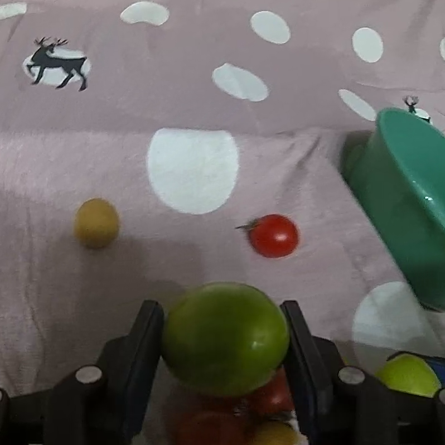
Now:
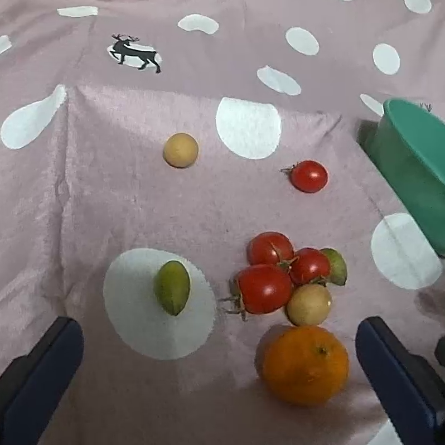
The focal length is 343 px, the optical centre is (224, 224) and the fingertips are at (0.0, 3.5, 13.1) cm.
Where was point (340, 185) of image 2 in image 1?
[315, 244]
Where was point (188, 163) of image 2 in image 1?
[106, 241]
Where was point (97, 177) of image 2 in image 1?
out of view
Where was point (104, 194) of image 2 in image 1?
out of view
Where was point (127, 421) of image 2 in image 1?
out of view
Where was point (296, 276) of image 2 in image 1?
[254, 412]
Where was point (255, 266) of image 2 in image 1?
[195, 416]
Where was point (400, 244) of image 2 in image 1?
[389, 326]
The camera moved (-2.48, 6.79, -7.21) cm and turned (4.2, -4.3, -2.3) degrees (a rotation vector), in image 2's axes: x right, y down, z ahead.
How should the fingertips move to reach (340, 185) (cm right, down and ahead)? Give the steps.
Same point in image 1: (315, 244)
Lens distortion: small
With the camera's turn undone = (315, 244) rotated by (-4.2, 4.3, 2.3) degrees = (343, 274)
Disparity in y = 274 - 185 = 89 px
Pixels from centre = 274 - 224 = 50 px
Depth = (focal length * move down - pixels from centre * move ahead) / disparity = (343 * 6.79 - 50 * (-7.21)) / 89 = (2328.97 - (-360.5)) / 89 = 2689.47 / 89 = 30.2 cm
Right of the camera ≈ 10.7 cm
Down from the camera ≈ -3.6 cm
Offset = (right, down, depth) - fingertips = (10.7, -3.6, 30.2) - (0.0, 3.5, 13.1) = (10.7, -7.1, 17.1) cm
If I closed now, would that point be between the fingertips? no
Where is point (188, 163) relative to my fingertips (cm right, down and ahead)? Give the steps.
Same point in image 1: (106, 241)
Lens distortion: small
With the camera's turn undone = (106, 241) rotated by (-4.2, 4.3, 2.3) degrees = (132, 261)
Disparity in y = 261 - 163 = 98 px
Pixels from centre = 261 - 224 = 37 px
Depth = (focal length * move down - pixels from centre * move ahead) / disparity = (343 * 6.79 - 37 * (-7.21)) / 98 = (2328.97 - (-266.77)) / 98 = 2595.74 / 98 = 26.5 cm
Right of the camera = (x - centre x) * depth / focal length = (188 - 224) * 26.5 / 343 = -2.8 cm
Down from the camera = (y - centre y) * depth / focal length = (163 - 224) * 26.5 / 343 = -4.7 cm
Offset = (right, down, depth) - fingertips = (-2.8, -4.7, 26.5) - (0.0, 3.5, 13.1) = (-2.8, -8.2, 13.4) cm
If I closed now, would that point be between the fingertips? no
